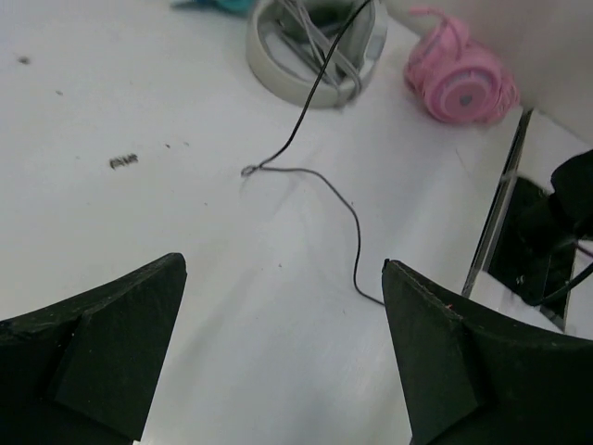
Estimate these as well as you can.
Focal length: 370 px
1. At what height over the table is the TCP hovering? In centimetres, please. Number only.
20.0
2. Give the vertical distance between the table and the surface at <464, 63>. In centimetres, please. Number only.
9.5
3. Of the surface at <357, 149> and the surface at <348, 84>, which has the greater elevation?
surface at <348, 84>
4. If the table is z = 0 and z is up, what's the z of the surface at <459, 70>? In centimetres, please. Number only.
8.6
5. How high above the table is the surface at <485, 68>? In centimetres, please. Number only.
10.0
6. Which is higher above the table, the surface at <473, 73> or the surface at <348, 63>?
surface at <473, 73>
